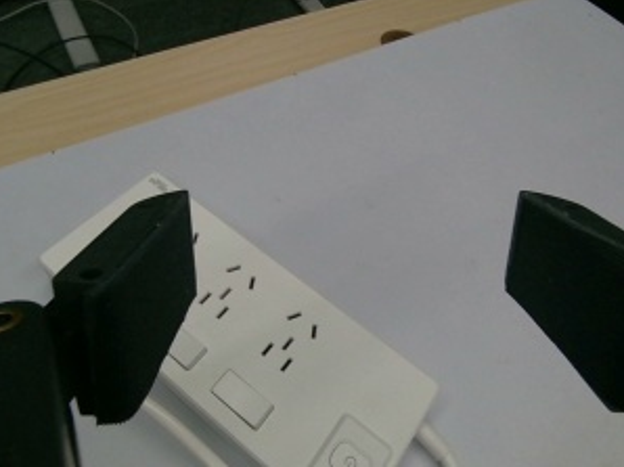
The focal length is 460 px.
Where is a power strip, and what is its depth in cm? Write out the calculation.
Position in the image: (281, 369)
Endpoints: (220, 431), (321, 297)
Apparent size = sqrt((321 - 220)^2 + (431 - 297)^2) = 168 px
Actual size ≈ 8.4 cm
Depth = focal length * actual size / apparent size = 460 * 8.4 / 168 = 23.0 cm
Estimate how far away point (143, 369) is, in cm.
7.8
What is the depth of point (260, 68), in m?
0.426
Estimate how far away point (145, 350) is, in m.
0.078
